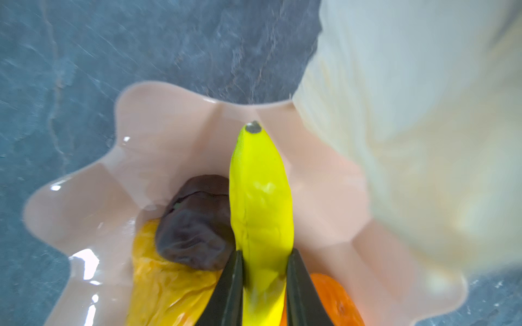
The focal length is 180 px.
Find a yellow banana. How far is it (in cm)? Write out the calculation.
Position in the image: (261, 220)
Edges: (231, 226), (292, 221)
Apparent size = √((292 - 231)² + (226 - 221)²) = 61 px
True size ≈ 2.8 cm
Depth = focal length · true size / apparent size = 180 · 2.8 / 61 = 8.3 cm
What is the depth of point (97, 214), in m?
0.130
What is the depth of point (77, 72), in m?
0.165
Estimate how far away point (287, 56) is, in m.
0.146
